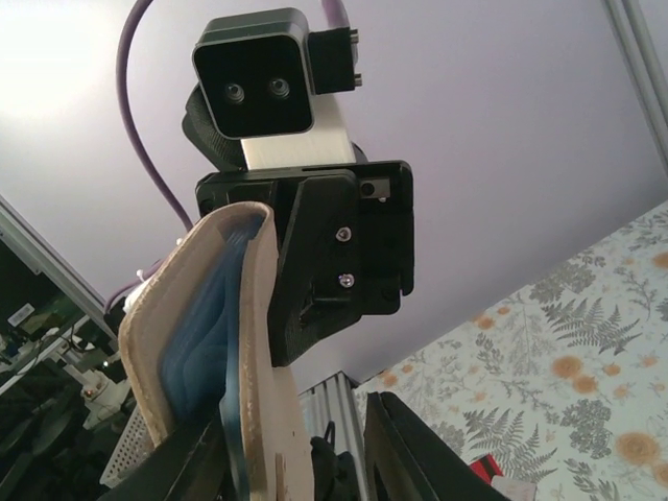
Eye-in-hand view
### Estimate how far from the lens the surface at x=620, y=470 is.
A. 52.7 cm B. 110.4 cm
A. 52.7 cm

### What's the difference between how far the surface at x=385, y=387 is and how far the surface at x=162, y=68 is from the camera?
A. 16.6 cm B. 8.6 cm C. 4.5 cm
A. 16.6 cm

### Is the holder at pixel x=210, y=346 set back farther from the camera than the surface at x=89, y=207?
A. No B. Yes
A. No

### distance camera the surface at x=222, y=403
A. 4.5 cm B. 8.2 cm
B. 8.2 cm

